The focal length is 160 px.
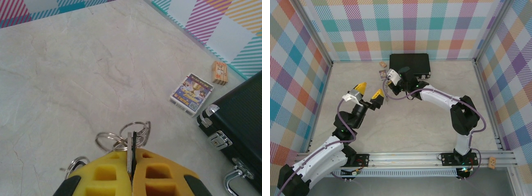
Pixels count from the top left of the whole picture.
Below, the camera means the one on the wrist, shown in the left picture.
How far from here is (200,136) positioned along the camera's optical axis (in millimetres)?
297

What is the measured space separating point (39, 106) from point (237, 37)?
0.468 meters

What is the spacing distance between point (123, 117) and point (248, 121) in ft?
0.669

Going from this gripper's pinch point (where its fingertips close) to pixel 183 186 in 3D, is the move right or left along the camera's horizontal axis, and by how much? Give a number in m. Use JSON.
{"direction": "right", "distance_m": 0.017}

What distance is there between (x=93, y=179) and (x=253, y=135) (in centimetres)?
26.2

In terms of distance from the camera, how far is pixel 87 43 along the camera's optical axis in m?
0.408

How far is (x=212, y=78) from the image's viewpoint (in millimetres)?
371

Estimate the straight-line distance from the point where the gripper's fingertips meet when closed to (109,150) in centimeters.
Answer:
18.2

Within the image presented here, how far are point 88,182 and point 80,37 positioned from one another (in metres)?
0.423

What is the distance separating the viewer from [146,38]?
17.18 inches

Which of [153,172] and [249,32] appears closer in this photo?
[153,172]

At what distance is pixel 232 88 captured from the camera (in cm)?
36.4

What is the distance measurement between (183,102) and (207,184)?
0.145 metres

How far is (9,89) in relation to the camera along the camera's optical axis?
1.050 ft

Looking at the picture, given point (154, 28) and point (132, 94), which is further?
point (154, 28)

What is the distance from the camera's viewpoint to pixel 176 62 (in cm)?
39.6

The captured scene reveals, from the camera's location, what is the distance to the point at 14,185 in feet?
0.771

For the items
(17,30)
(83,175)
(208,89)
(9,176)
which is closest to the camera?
(83,175)

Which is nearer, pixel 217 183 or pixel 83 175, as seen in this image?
pixel 83 175

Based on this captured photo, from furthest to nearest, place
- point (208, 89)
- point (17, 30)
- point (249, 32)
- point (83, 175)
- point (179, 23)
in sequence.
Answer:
1. point (179, 23)
2. point (17, 30)
3. point (249, 32)
4. point (208, 89)
5. point (83, 175)

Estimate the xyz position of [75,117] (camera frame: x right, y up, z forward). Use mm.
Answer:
(-101, -34, 300)

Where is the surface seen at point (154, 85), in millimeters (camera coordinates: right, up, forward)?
(57, 30, 354)

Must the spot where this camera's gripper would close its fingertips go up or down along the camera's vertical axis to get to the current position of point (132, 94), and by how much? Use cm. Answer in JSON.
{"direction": "up", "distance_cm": 4.3}

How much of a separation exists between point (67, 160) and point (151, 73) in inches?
9.70

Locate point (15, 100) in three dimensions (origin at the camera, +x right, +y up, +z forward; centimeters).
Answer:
(-22.1, -0.3, 30.8)

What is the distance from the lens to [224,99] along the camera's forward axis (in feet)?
0.877

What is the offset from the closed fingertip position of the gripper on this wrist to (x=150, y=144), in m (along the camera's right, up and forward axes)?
(0.036, -0.046, 0.190)
